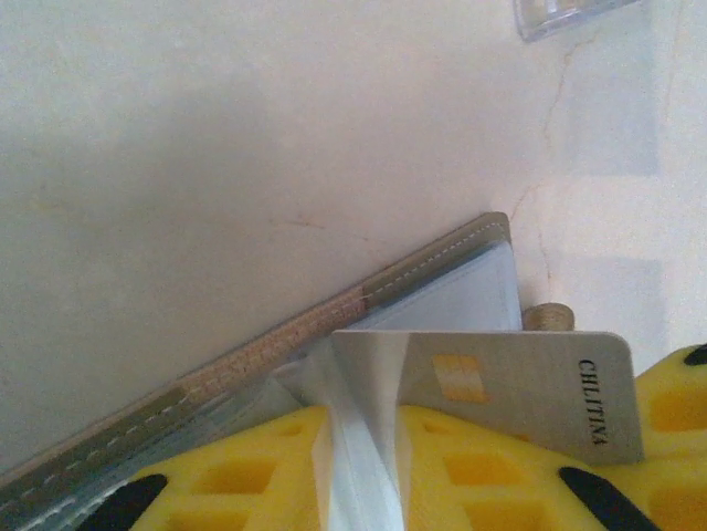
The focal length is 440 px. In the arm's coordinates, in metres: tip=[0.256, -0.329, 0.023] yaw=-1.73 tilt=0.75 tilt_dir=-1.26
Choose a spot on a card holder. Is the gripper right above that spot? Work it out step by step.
Card holder: at (330, 323)
Where the gripper would land: (358, 425)
Gap right in the picture ≈ -0.003 m
Gap up in the picture ≈ 0.022 m
Picture right, in the arm's axes = (cos(yaw), sin(yaw)) = (cos(-1.73), sin(-1.73)) = (-0.159, -0.987)
Picture up, in the arm's axes = (-sin(yaw), cos(yaw)) = (0.987, -0.159)
Move = gap right × picture right + gap up × picture up = -0.003 × (-0.159, -0.987) + 0.022 × (0.987, -0.159) = (0.022, -0.001) m
Goal = tip + move = (0.256, -0.329) + (0.022, -0.001) = (0.278, -0.330) m
Distance to move = √(0.022² + (-0.001)²) = 0.022 m
Lined up (within 0.02 m)? 0.022 ≥ 0.02, so no
